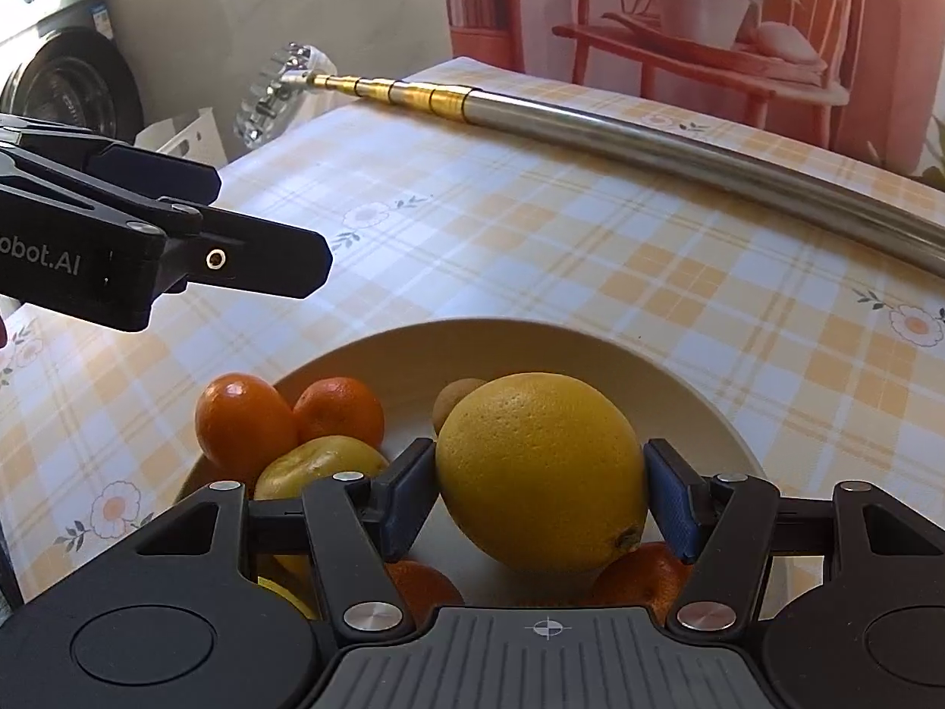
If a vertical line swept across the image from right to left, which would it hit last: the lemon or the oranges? the oranges
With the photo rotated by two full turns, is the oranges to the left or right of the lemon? left
